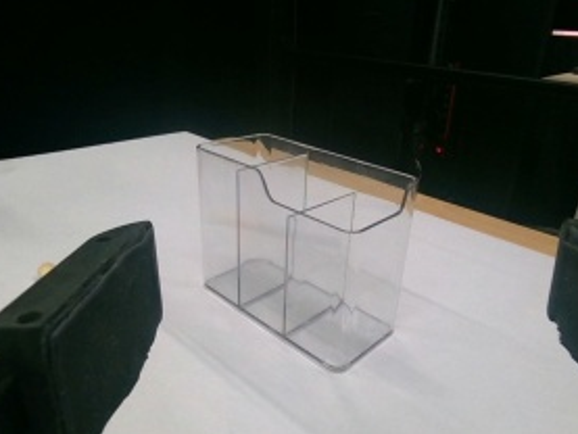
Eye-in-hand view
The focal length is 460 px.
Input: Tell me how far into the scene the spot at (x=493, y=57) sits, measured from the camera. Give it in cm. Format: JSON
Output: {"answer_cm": 163.1}
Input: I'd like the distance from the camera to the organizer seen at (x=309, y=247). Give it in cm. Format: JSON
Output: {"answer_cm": 23.4}
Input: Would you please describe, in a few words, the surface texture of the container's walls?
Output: Smooth and glossy
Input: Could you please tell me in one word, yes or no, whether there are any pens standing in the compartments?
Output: No
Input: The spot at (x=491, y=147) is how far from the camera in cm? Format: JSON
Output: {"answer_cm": 176.7}
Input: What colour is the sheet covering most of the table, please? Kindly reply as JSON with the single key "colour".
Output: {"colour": "white"}
